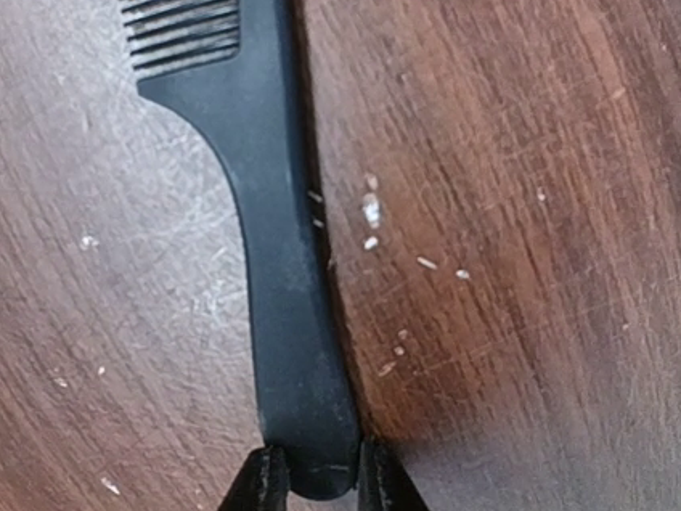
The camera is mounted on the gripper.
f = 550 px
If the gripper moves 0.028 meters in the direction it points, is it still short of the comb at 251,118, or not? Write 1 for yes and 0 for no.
0
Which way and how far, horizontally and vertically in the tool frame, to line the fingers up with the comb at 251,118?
0.4 inches to the left; 2.5 inches up
